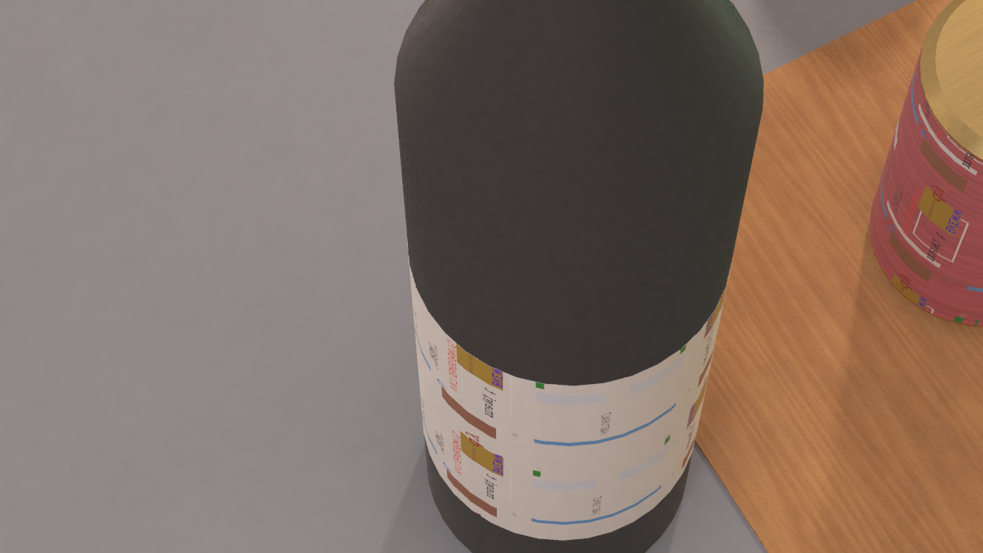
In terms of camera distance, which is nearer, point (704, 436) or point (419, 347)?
point (419, 347)

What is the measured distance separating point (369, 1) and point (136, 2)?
8.8 centimetres

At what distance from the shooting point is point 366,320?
733 millimetres

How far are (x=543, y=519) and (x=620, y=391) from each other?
0.092m

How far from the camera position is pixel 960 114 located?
64.0 cm

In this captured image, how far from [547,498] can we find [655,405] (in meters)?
0.061

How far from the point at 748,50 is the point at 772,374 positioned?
0.244 m

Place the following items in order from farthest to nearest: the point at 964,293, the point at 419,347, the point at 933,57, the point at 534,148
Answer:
1. the point at 964,293
2. the point at 933,57
3. the point at 419,347
4. the point at 534,148

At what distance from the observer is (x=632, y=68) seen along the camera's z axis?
18.01 inches

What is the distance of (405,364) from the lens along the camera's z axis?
2.379 feet

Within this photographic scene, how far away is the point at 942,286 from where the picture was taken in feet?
2.323

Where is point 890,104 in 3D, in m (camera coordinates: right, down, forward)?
(0.146, -0.063, 0.771)

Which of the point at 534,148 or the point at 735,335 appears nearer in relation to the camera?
the point at 534,148

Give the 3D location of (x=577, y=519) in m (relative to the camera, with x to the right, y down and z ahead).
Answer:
(0.026, 0.073, 0.637)

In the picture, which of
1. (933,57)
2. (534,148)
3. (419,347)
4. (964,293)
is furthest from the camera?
(964,293)

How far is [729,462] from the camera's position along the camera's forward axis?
706 millimetres

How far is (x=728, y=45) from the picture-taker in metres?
0.483

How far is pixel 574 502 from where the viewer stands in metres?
0.624

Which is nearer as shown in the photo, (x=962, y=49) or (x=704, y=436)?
(x=962, y=49)

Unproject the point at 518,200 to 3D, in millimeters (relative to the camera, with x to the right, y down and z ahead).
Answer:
(6, -17, 477)

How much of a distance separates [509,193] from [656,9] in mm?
55

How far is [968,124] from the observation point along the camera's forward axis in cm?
63.9

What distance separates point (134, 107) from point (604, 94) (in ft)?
1.154
